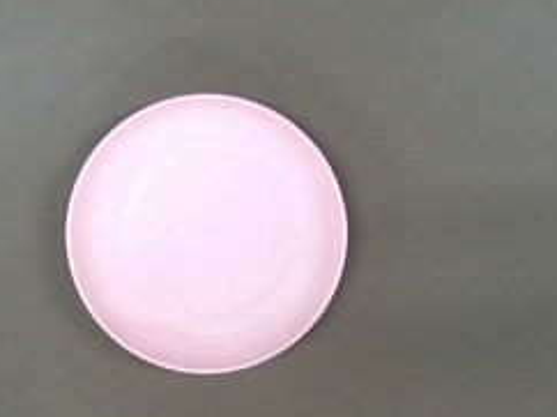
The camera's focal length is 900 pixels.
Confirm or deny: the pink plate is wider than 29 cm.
no
